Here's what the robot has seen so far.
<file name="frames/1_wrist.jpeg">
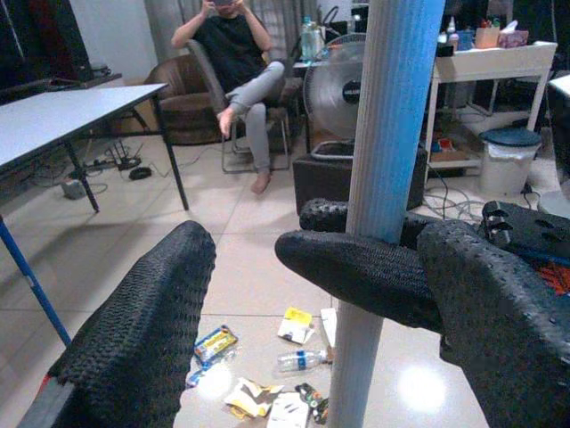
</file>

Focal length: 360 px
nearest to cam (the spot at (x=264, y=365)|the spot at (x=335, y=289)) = The spot at (x=335, y=289).
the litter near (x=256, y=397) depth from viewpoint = 979 millimetres.
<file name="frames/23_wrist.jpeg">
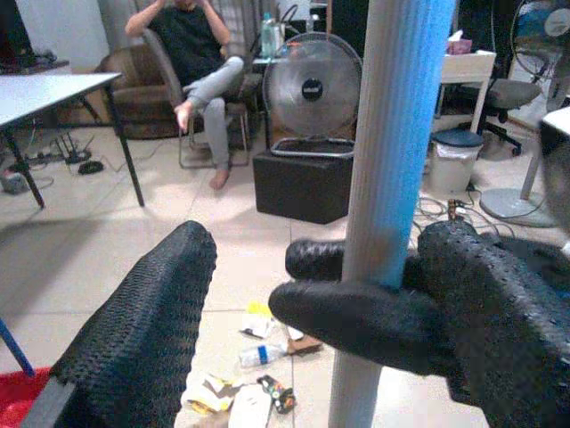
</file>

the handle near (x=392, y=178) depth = 106 millimetres.
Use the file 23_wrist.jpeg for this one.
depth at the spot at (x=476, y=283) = 82 millimetres.
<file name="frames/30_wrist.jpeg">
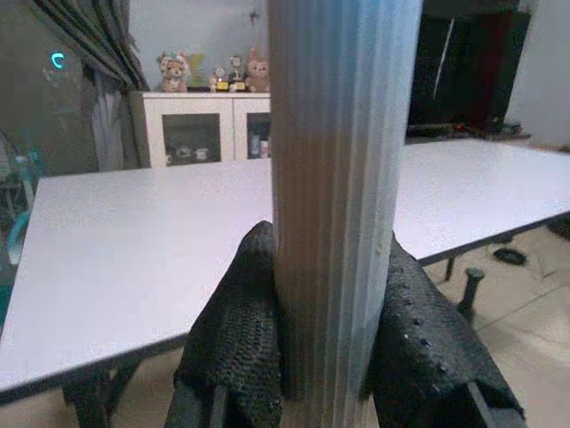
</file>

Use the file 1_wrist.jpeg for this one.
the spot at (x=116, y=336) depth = 61 millimetres.
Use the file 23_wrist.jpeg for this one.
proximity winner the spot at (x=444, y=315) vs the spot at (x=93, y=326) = The spot at (x=93, y=326).
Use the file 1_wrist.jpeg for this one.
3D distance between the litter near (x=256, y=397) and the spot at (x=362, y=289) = 966 millimetres.
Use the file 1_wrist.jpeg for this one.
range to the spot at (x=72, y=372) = 63 millimetres.
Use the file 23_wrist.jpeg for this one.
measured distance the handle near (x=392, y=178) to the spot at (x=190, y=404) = 1044 millimetres.
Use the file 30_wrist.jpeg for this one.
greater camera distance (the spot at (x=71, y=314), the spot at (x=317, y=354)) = The spot at (x=71, y=314).
